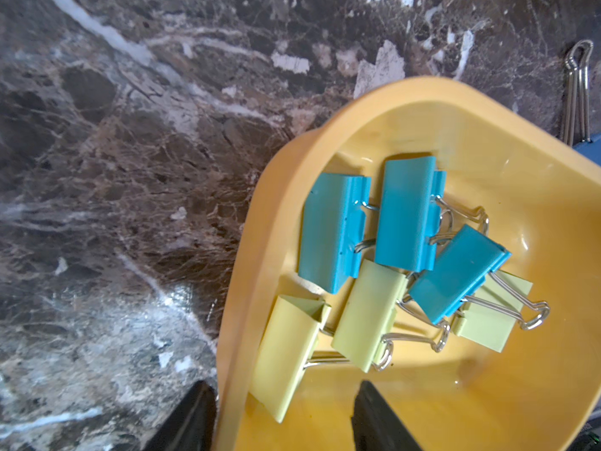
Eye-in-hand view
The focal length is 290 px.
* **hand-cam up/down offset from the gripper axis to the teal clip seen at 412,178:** 49 mm up.
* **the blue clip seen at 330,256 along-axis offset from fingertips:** 49 mm.
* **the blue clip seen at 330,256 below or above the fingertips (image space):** Above.
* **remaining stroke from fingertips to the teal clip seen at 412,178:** 67 mm.
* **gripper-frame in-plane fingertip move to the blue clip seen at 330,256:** 21 mm to the right / 20 mm up.
